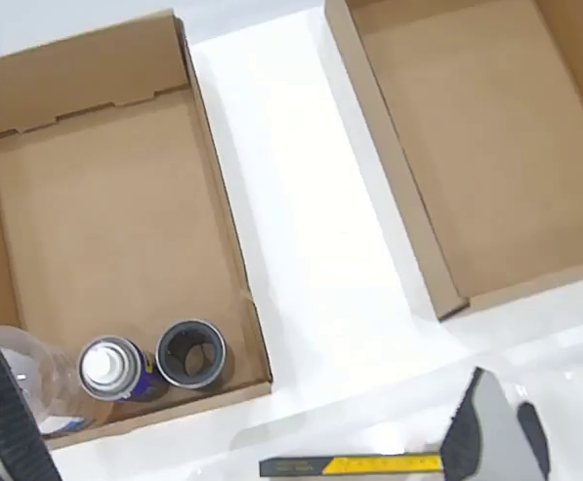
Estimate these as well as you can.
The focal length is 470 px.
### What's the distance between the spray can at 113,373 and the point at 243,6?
151 centimeters.

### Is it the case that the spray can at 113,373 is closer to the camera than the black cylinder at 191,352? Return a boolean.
True

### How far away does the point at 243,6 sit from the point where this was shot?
158 centimeters.

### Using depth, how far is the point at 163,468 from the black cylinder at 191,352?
11 centimeters.

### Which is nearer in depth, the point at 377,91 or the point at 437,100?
The point at 377,91.

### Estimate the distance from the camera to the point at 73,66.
43 centimeters.

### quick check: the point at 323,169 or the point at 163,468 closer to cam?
The point at 163,468.

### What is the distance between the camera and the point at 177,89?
47 centimeters.

